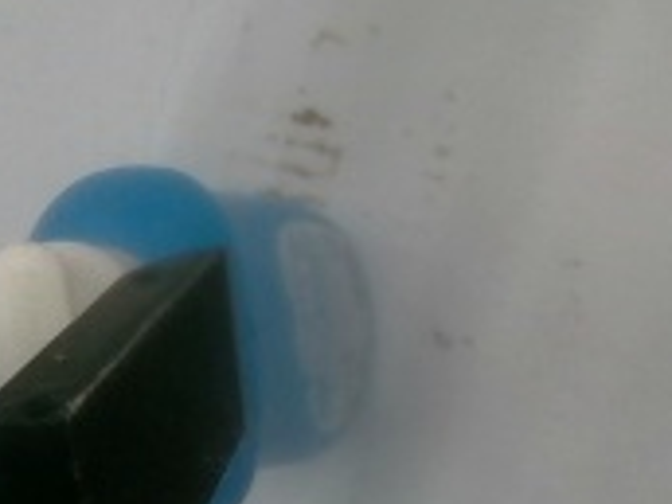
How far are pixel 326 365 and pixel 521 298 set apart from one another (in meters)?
0.082

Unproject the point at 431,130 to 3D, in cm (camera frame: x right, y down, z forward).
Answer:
(3.9, -4.8, 33.4)

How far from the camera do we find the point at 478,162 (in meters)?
0.330

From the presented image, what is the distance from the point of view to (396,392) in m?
0.333

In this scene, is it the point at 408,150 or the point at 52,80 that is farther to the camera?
the point at 52,80

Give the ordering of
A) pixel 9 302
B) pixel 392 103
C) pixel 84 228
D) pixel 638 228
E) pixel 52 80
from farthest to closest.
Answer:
pixel 52 80 > pixel 392 103 > pixel 638 228 > pixel 84 228 > pixel 9 302

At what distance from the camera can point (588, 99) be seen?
322 millimetres

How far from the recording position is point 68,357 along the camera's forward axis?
81 millimetres

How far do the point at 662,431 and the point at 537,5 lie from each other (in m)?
0.174

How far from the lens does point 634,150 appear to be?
0.318 metres

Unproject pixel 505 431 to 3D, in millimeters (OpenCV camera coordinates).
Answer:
(67, 70, 324)

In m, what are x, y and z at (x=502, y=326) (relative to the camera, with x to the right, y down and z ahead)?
(0.065, 0.029, 0.325)

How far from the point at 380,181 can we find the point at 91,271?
197 mm

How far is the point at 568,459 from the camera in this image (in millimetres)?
318

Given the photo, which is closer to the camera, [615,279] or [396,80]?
[615,279]

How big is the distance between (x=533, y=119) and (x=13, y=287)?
227mm

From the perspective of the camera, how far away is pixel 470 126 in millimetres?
331

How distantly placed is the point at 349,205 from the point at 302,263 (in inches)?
1.17

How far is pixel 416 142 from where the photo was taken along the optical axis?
0.335 m

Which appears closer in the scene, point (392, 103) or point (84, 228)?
point (84, 228)

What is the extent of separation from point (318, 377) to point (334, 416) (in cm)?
1.7

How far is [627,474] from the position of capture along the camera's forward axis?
0.313 m

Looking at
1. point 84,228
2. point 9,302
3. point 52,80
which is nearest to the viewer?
point 9,302
